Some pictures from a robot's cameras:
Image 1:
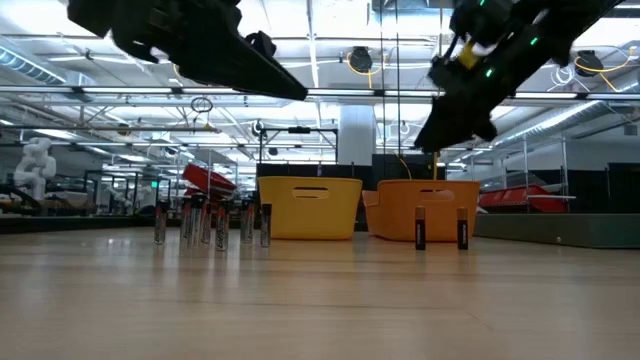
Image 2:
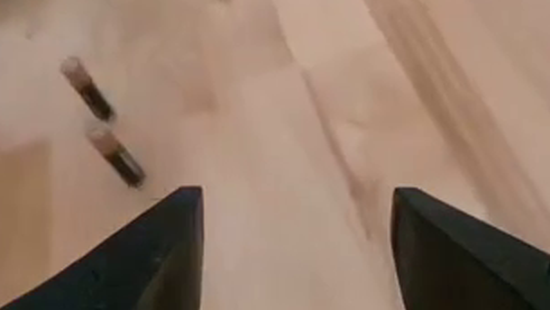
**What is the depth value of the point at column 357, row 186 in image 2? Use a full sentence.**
The camera's distance to the point at column 357, row 186 in image 2 comes out to 25.4 cm.

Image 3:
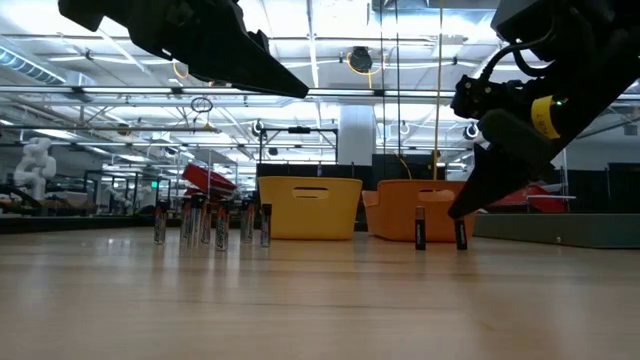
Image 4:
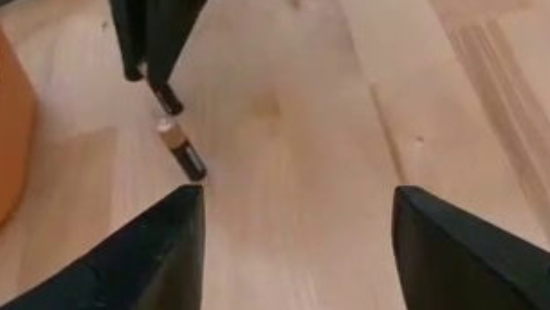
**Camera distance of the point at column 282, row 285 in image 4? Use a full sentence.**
The estimated depth of the point at column 282, row 285 in image 4 from the camera is 24.7 cm.

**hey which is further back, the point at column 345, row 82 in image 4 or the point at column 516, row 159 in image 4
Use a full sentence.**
In terms of distance to the camera, between the point at column 345, row 82 in image 4 and the point at column 516, row 159 in image 4 the larger belongs to the point at column 345, row 82 in image 4.

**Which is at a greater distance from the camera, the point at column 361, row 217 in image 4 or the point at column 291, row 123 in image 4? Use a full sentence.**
From the camera's viewpoint, the farther of the point at column 361, row 217 in image 4 and the point at column 291, row 123 in image 4 is the point at column 291, row 123 in image 4.

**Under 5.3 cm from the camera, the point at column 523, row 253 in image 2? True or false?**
false

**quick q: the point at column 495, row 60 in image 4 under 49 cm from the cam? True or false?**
true

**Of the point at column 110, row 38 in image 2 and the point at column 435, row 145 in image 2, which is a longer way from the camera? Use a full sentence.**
Of the point at column 110, row 38 in image 2 and the point at column 435, row 145 in image 2, the one farther from the camera is the point at column 110, row 38 in image 2.

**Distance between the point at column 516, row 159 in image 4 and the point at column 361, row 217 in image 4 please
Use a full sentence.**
Measured point to point, the point at column 516, row 159 in image 4 and the point at column 361, row 217 in image 4 are 7.1 cm apart.

